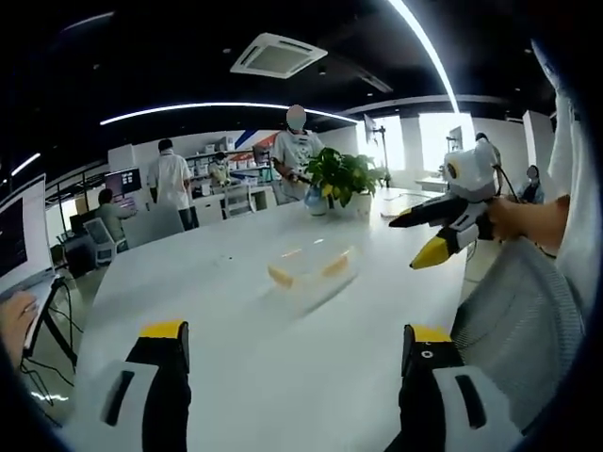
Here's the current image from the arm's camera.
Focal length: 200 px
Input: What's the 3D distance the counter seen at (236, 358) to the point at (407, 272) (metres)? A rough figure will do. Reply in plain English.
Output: The counter seen at (236, 358) and the point at (407, 272) sit about 0.40 m from each other.
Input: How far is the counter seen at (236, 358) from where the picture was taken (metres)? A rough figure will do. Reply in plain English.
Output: The z-distance from the camera to the counter seen at (236, 358) is 0.24 m.
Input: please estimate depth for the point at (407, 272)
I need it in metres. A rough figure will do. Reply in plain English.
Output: In camera coordinates, the point at (407, 272) has a depth of 0.41 m.
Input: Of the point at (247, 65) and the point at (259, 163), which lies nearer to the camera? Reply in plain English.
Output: Comparing the point at (247, 65) with the point at (259, 163), the nearer to the camera is the point at (247, 65).
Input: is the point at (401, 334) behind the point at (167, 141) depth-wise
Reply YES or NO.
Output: NO.
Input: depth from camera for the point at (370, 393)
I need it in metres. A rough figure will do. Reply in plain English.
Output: From the lens, the point at (370, 393) is about 0.17 m away.
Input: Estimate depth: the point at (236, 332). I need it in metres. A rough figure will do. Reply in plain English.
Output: The depth of the point at (236, 332) is 0.29 m.
